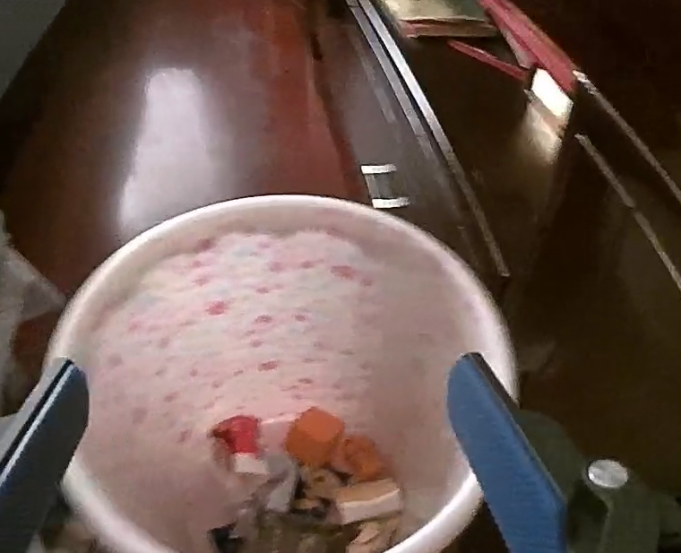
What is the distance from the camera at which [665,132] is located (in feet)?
0.575

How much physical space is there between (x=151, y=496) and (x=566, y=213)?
0.307 m

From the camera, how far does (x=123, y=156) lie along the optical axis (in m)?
1.066

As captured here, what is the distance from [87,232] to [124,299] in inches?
28.73

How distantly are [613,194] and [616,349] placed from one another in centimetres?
7.0

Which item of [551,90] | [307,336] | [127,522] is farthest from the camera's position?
[551,90]

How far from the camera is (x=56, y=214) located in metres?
0.946

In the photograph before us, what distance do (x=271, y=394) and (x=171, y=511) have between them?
12.7cm

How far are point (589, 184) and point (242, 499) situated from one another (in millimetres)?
322

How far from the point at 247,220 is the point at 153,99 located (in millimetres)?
1049

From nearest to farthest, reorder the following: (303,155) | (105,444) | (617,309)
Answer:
(617,309) < (105,444) < (303,155)

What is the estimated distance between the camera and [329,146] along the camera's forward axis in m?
1.083

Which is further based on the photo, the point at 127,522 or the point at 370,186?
the point at 370,186

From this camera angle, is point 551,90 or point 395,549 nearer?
point 395,549

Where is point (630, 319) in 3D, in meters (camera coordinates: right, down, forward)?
(0.127, 0.022, 0.218)

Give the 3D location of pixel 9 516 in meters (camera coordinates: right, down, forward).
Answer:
(-0.048, 0.038, 0.067)

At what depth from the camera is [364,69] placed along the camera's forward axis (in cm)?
68.7

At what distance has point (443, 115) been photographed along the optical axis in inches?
19.41

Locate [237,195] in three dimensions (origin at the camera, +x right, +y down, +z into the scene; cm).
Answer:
(-19.0, -14.8, 99.4)

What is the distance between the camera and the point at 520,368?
1.139ft

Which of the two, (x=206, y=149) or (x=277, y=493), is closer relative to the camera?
(x=277, y=493)

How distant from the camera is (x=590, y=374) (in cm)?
25.7

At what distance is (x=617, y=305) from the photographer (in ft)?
0.743
